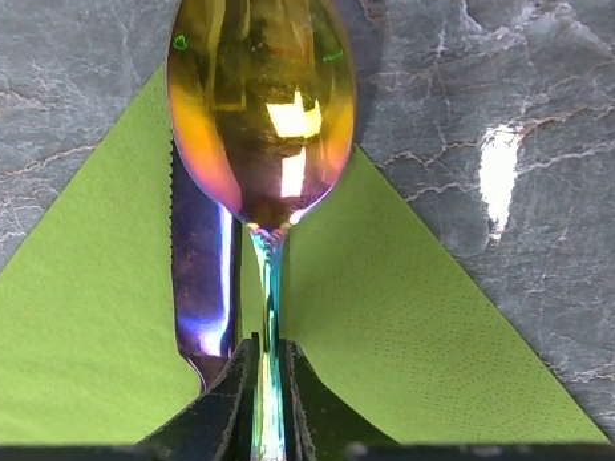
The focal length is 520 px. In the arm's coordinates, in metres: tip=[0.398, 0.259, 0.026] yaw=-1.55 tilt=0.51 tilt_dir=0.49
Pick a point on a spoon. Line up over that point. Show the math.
Spoon: pixel (259, 60)
Spot straight below the gripper: (273, 343)
Error right in the picture ~ 0.002 m
Error up in the picture ~ 0.077 m
Picture right, in the arm's axes = (cos(yaw), sin(yaw)) = (cos(-1.55), sin(-1.55)) = (0.021, -1.000)
Picture up, in the arm's axes = (-sin(yaw), cos(yaw)) = (1.000, 0.021)
Move = error right * picture right + error up * picture up = 0.002 * (0.021, -1.000) + 0.077 * (1.000, 0.021) = (0.077, 0.000) m
Goal = tip + move = (0.398, 0.259) + (0.077, 0.000) = (0.475, 0.259) m
Length of the move = sqrt(0.077**2 + 0.000**2) = 0.077 m
Already lined up (within 0.02 m)? 0.077 >= 0.02, so no
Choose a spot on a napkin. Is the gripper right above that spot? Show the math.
Napkin: pixel (61, 356)
Spot straight below the gripper: (273, 343)
Error right in the picture ~ -0.080 m
Error up in the picture ~ -0.021 m
Picture right, in the arm's axes = (cos(yaw), sin(yaw)) = (cos(-1.55), sin(-1.55)) = (0.021, -1.000)
Picture up, in the arm's axes = (-sin(yaw), cos(yaw)) = (1.000, 0.021)
Move = error right * picture right + error up * picture up = -0.080 * (0.021, -1.000) + (-0.021) * (1.000, 0.021) = (-0.023, 0.080) m
Goal = tip + move = (0.398, 0.259) + (-0.023, 0.080) = (0.375, 0.339) m
Length of the move = sqrt((-0.023)**2 + 0.080**2) = 0.083 m
Lined up (within 0.02 m)? 0.083 >= 0.02, so no
